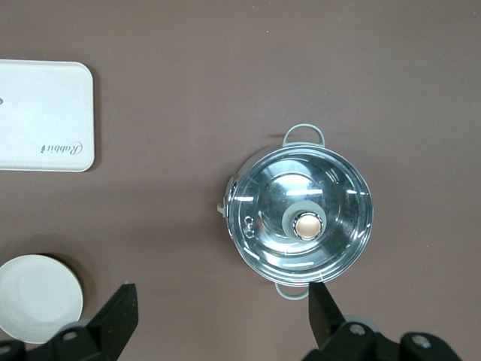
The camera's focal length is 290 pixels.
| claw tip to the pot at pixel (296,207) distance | 0.31 m. |
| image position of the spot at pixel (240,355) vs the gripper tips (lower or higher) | Lower. |
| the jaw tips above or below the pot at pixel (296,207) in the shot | Below. |
